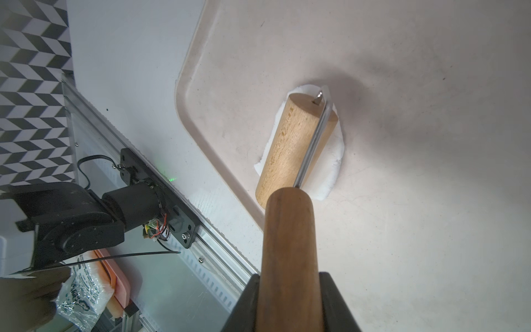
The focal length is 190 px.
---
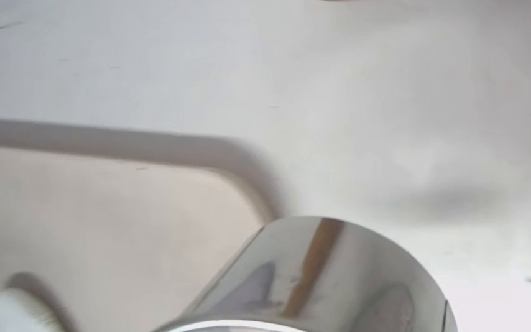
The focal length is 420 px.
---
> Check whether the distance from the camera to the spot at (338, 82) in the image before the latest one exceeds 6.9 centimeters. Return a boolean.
True
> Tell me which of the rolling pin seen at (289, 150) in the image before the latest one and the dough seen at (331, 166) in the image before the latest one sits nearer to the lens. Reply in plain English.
The rolling pin is in front.
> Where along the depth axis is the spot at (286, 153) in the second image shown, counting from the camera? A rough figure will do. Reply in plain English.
The depth is 18 centimeters.
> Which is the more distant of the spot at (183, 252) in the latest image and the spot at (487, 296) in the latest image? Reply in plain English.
The spot at (183, 252) in the latest image sits farther back.
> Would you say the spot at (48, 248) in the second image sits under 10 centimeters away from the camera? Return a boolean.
False
